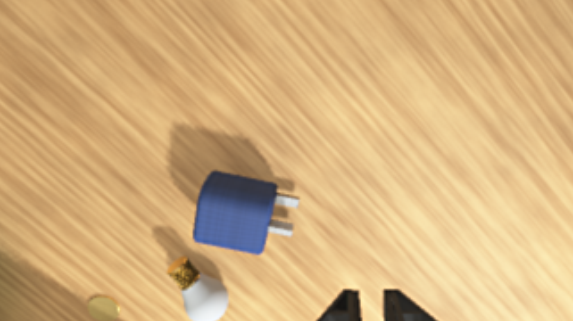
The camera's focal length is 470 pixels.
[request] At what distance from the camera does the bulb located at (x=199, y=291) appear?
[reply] approximately 0.352 m
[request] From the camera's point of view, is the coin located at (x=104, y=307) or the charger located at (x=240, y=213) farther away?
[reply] the coin
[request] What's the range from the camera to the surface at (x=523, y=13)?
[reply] approximately 0.259 m
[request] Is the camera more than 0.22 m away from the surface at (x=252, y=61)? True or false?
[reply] true
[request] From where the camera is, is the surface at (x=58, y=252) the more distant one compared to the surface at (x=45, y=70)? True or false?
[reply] true
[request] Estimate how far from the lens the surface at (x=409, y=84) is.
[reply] approximately 0.289 m
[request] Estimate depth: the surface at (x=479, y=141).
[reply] approximately 0.300 m
